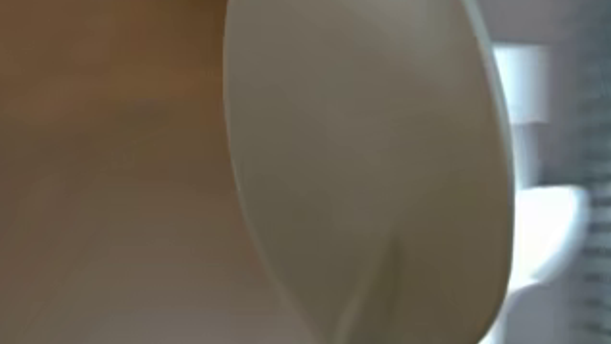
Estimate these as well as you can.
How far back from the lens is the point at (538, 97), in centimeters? 35.8
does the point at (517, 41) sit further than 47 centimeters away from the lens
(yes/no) no
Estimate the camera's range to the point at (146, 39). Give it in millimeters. 339
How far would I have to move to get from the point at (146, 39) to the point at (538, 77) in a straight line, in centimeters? 22.1
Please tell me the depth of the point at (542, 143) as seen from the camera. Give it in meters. 0.356
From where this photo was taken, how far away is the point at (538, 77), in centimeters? 35.9
